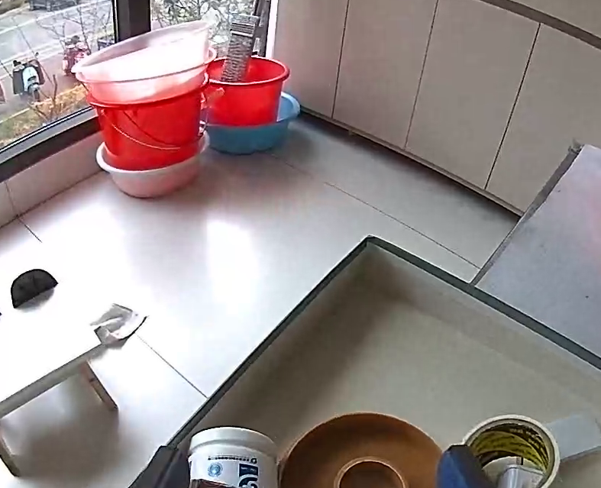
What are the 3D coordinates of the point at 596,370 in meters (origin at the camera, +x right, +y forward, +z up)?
(0.176, 0.231, -0.067)

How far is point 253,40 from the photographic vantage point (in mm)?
1356

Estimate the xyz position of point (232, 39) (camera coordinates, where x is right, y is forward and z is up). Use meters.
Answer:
(-0.213, 1.381, 0.657)

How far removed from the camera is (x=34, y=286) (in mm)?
722

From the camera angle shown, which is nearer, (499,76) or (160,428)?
(160,428)

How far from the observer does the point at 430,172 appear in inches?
59.14

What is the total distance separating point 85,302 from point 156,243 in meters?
0.25

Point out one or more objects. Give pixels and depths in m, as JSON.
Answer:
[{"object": "white tray", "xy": [476, 356], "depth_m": 0.265}]

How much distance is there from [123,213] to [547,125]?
1.16m

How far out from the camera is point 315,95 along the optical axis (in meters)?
1.59

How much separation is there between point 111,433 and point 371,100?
1206 mm

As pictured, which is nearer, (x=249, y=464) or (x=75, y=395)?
(x=249, y=464)

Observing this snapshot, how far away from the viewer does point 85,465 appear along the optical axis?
688 millimetres

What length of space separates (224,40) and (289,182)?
582 mm

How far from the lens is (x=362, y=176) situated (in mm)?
1445

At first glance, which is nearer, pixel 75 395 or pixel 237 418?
pixel 237 418

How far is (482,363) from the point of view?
26.1 centimetres

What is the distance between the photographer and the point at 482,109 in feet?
3.98
